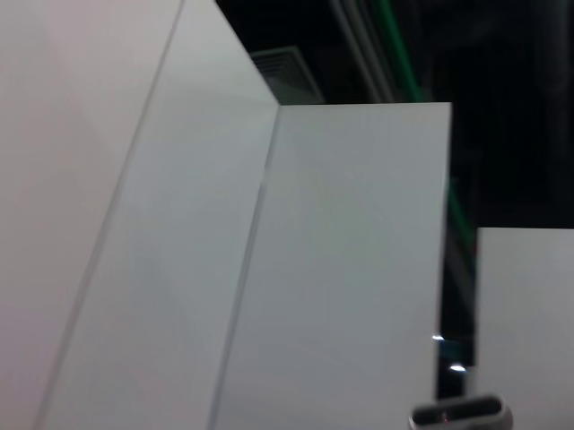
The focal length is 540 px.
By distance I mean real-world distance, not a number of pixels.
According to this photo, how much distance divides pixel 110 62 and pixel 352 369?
0.70 m

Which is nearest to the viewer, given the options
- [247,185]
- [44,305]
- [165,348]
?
[44,305]

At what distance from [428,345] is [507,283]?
24.85 inches

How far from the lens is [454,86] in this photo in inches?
181.13

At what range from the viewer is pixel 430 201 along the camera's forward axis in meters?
1.19

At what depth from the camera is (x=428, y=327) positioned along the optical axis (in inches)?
41.89

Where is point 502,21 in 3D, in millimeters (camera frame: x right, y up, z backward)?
(1586, 1412, -3952)

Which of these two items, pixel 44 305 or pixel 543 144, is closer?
pixel 44 305

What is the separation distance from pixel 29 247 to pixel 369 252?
2.298 feet

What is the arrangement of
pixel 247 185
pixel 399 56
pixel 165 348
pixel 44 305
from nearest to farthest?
pixel 44 305 < pixel 165 348 < pixel 247 185 < pixel 399 56

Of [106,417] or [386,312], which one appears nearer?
[106,417]

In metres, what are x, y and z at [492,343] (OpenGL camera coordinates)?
(0.577, -0.345, -1.504)

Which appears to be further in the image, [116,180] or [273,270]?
[273,270]

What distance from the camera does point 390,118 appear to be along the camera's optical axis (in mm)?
1322

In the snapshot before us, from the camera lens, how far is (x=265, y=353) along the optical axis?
111.8 centimetres

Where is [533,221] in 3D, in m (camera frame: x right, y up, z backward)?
(2.251, -0.036, -4.928)

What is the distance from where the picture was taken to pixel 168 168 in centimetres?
96.6

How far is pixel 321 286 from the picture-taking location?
1.16 meters

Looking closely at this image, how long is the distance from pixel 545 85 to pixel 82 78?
4.06 metres

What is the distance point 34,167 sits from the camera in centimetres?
69.9

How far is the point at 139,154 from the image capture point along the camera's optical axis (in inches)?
35.19

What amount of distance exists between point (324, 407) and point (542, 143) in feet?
13.40

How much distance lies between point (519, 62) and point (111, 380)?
161.91 inches
